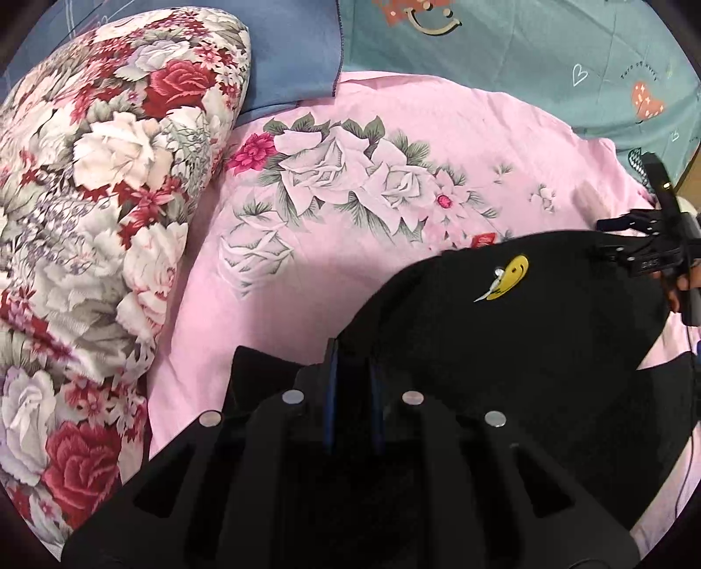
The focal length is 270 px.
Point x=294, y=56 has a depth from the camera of 24.0 cm.
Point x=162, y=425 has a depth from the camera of 12.4 cm.
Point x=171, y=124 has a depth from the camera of 14.1 cm.
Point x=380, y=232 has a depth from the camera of 21.5 cm.
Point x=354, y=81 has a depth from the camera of 29.1 cm.
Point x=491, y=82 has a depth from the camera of 31.2 cm.
